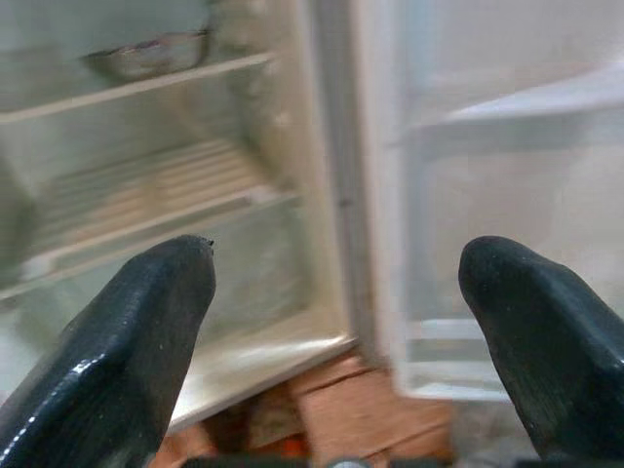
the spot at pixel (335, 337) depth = 605 mm
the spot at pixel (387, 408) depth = 559 mm
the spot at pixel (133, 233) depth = 474 mm
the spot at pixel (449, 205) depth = 349 mm
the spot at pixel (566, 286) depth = 70 mm
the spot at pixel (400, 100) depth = 282 mm
